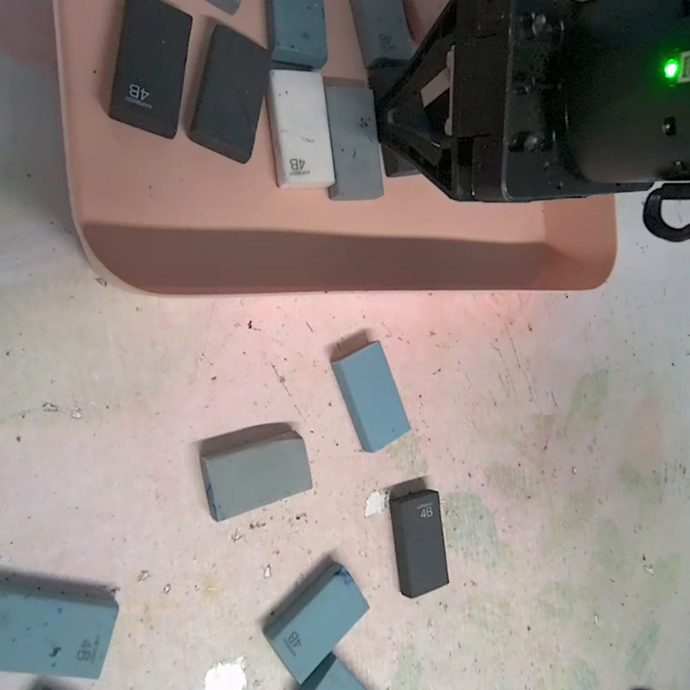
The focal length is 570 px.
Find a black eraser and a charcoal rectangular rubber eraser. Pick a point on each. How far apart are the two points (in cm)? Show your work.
Black eraser: at (239, 63), depth ≈ 23.6 cm
Charcoal rectangular rubber eraser: at (148, 77), depth ≈ 21.6 cm
Offset across the image ≈ 3.5 cm
Depth offset = 23.6 - 21.6 = 2.0 cm
Straight-line distance = sqrt(offset across the image^2 + depth offset^2) = sqrt(3.5^2 + 2.0^2) = 4.0 cm
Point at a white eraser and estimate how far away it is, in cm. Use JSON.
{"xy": [296, 88], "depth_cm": 24.7}
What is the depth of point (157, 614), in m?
0.226
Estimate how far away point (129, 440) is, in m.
0.221
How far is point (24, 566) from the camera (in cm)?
20.3
